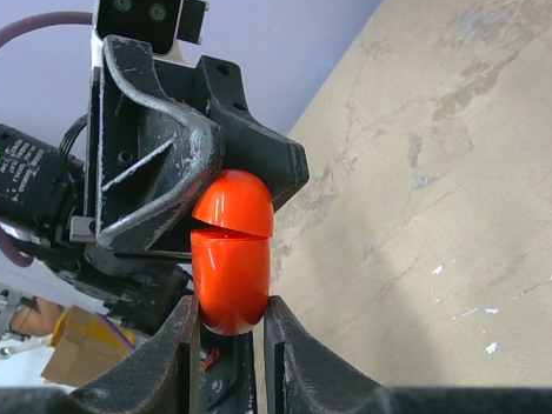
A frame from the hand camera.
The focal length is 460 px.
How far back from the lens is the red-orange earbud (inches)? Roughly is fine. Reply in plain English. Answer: The depth of the red-orange earbud is 5 inches.
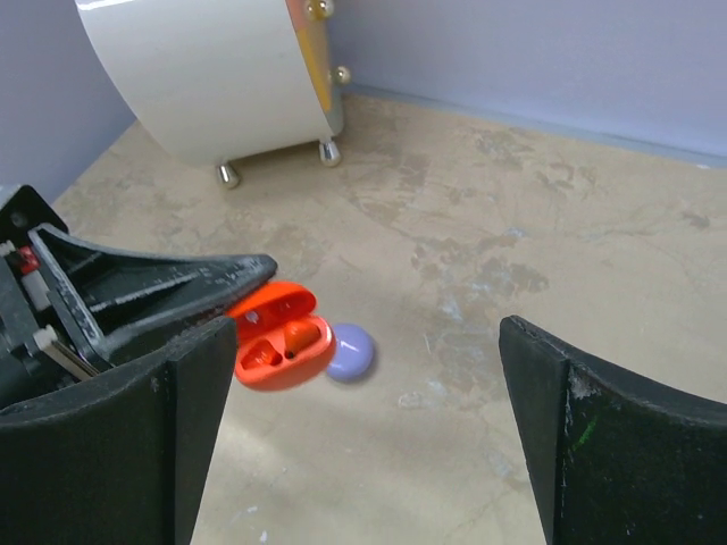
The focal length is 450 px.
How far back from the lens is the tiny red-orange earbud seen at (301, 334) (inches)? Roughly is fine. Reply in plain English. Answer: The depth of the tiny red-orange earbud seen at (301, 334) is 8 inches.
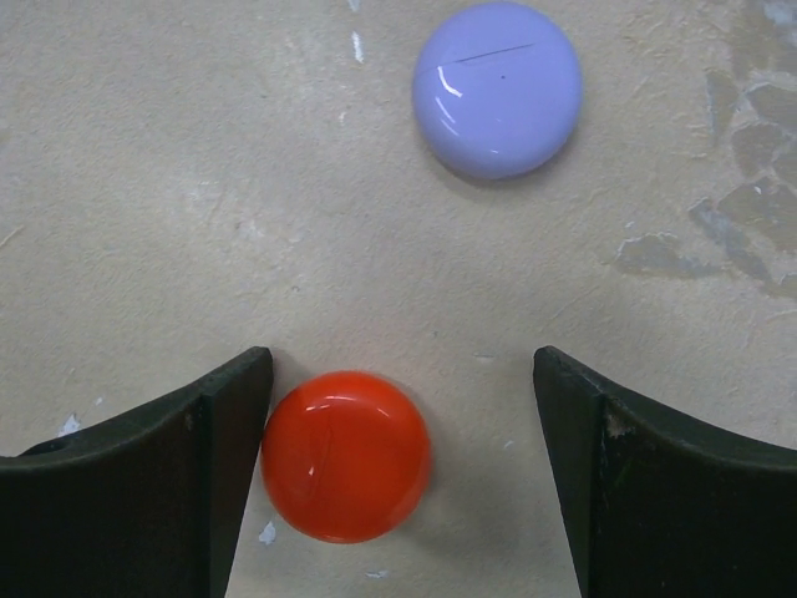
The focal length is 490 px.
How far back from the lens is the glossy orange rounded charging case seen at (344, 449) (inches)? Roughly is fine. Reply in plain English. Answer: The depth of the glossy orange rounded charging case seen at (344, 449) is 5 inches.
